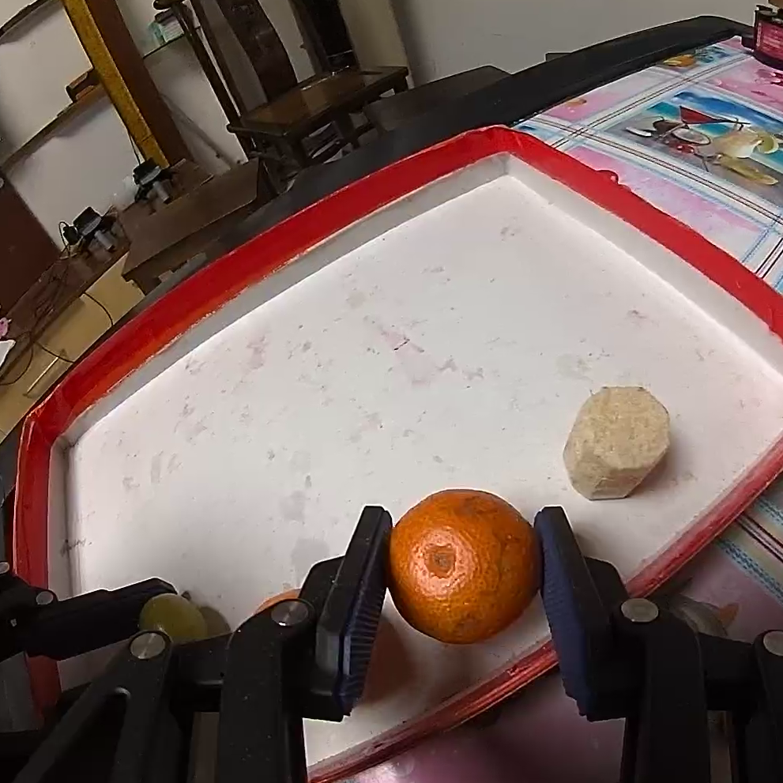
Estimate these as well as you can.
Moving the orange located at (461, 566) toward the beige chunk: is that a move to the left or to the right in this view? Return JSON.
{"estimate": "right"}
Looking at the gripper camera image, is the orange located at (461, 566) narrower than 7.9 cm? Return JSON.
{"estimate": true}
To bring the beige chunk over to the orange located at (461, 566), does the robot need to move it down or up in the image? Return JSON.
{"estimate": "down"}
